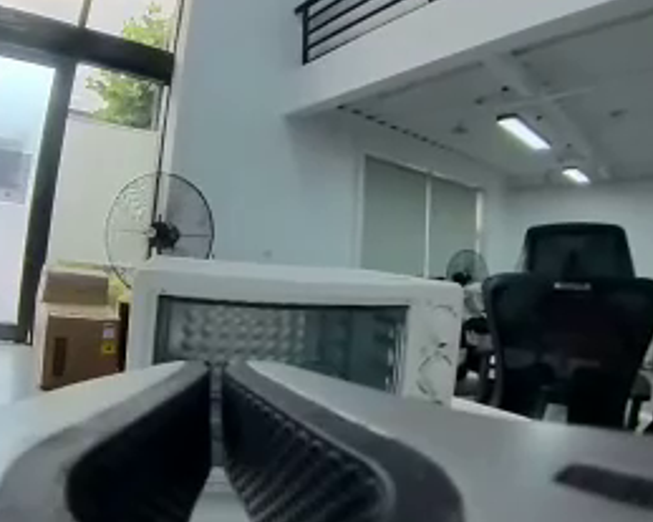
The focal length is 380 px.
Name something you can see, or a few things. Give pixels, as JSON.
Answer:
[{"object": "oven", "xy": [293, 326]}]

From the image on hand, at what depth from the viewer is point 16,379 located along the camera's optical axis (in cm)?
186.8

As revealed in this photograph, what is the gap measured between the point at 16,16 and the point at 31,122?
956 millimetres

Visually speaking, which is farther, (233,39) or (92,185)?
(233,39)

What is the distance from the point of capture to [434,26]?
2422mm

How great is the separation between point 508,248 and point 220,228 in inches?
220.57

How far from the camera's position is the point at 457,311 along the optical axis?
536 millimetres

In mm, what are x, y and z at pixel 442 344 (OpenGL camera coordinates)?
(154, -111, -529)

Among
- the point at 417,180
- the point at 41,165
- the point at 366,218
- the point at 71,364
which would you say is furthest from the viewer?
the point at 417,180

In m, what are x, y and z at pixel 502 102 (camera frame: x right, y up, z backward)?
(1.856, 1.494, -3.650)

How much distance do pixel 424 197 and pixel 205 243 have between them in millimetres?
3996

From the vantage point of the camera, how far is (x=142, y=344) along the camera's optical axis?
0.39 meters

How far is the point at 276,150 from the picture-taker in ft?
11.74

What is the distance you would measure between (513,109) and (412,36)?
1833mm

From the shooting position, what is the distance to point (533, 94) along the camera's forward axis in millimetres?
2995

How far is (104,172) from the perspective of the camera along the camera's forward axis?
8.915 feet

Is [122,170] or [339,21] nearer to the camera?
[122,170]

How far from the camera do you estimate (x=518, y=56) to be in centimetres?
270.4
